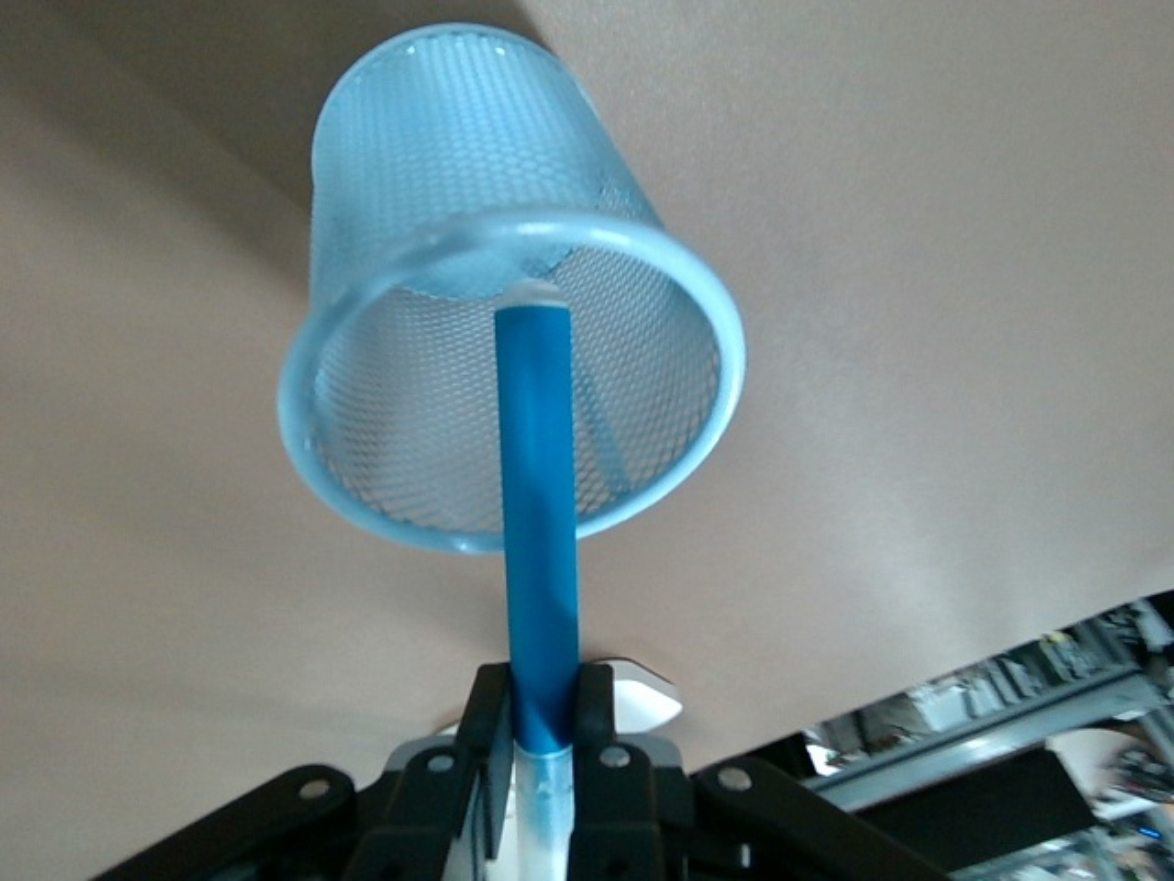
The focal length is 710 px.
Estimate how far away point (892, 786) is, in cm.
118.2
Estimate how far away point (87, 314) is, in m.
0.203
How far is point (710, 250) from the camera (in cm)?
23.7
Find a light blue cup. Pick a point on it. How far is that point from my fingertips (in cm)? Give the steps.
Where the fingertips would meet: pixel (544, 702), depth: about 16.4 cm
Light blue cup: pixel (470, 175), depth: about 11.4 cm
Forward = object depth - fingertip depth = 11.4 - 16.4 = -5.0 cm
Right of the fingertips: about -0.9 cm
Down from the fingertips: about -10.3 cm
Total distance = sqrt(forward^2 + right^2 + down^2) = sqrt((-5.0)^2 + (-0.9)^2 + (-10.3)^2) = 11.5 cm
